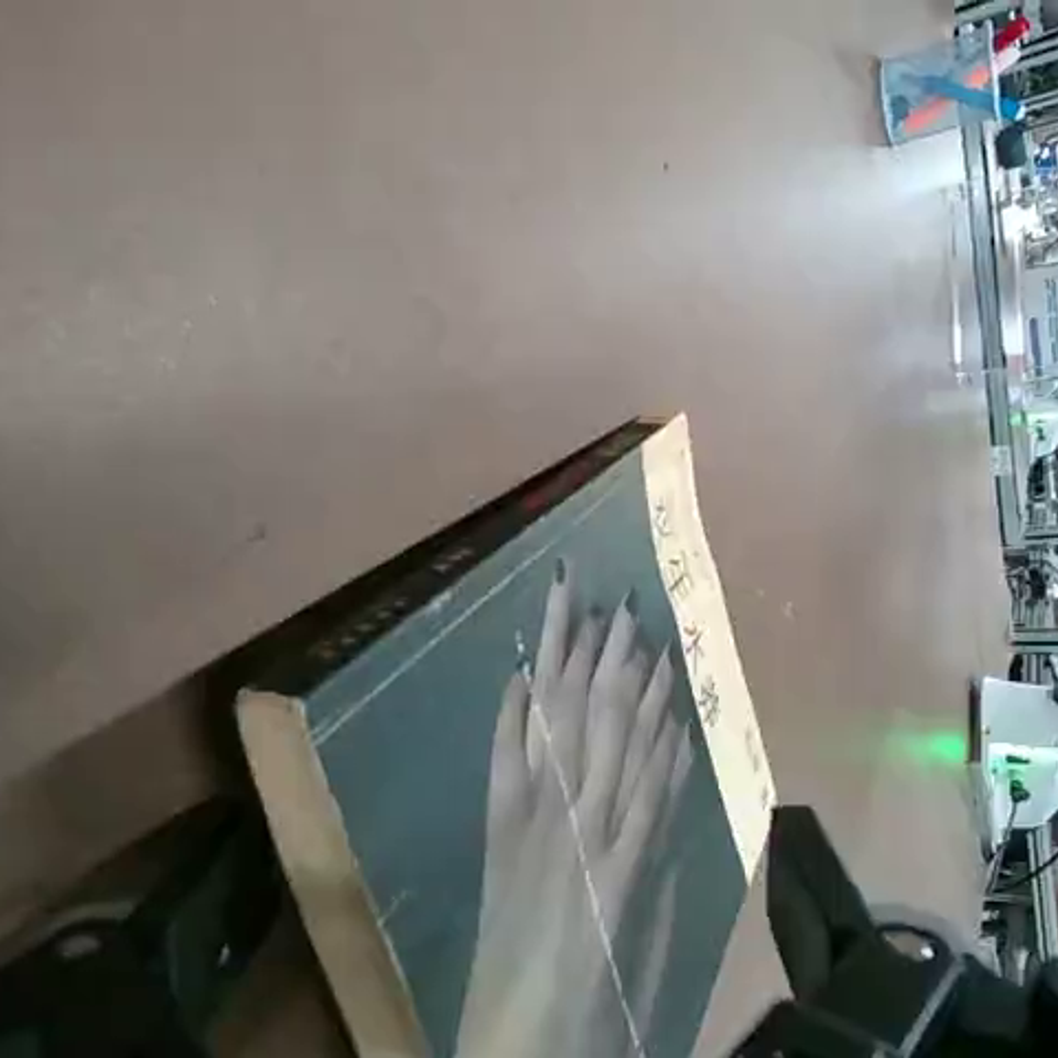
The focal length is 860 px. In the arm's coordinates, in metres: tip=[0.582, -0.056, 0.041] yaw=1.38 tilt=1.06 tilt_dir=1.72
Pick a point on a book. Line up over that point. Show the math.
Book: pixel (547, 770)
Going straight down, the gripper lands at: (476, 813)
Offset right in the image ≈ 0.029 m
Offset up in the image ≈ 0.006 m
Image right, in the arm's axes = (cos(yaw), sin(yaw)) = (cos(1.38), sin(1.38)) = (0.190, 0.982)
Image up, in the arm's axes = (-sin(yaw), cos(yaw)) = (-0.982, 0.190)
Move = offset right × image right + offset up × image up = 0.029 × (0.190, 0.982) + 0.006 × (-0.982, 0.190) = (0.000, 0.030) m
Target = tip + move = (0.582, -0.056) + (0.000, 0.030) = (0.582, -0.026) m
Distance to move = √(0.000² + 0.030²) = 0.030 m
Lined up to begin with (within 0.02 m)? 0.030 ≥ 0.02, so no
